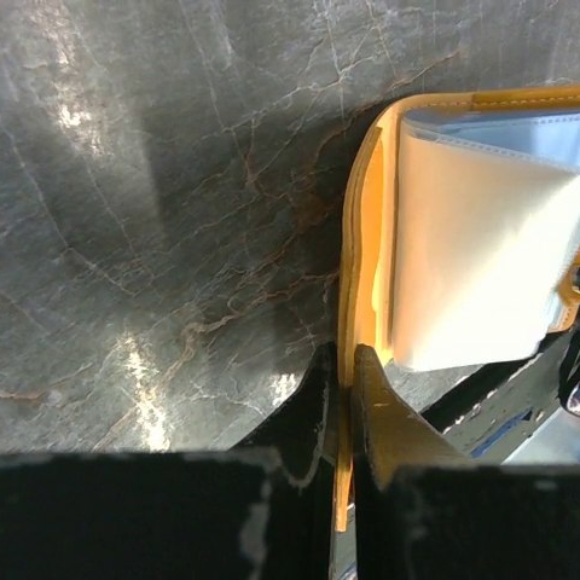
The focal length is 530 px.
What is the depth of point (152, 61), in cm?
9.8
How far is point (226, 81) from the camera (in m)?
0.110
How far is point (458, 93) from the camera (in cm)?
15.7
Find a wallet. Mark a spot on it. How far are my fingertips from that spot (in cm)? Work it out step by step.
Where the fingertips would meet: at (346, 357), depth: about 14.9 cm
Wallet: at (486, 208), depth: about 14.8 cm
Ahead = object depth - fingertip depth = 14.8 - 14.9 = -0.1 cm
Right of the fingertips: about 3.9 cm
Down from the fingertips: about -4.2 cm
Distance = sqrt(ahead^2 + right^2 + down^2) = sqrt((-0.1)^2 + 3.9^2 + (-4.2)^2) = 5.7 cm
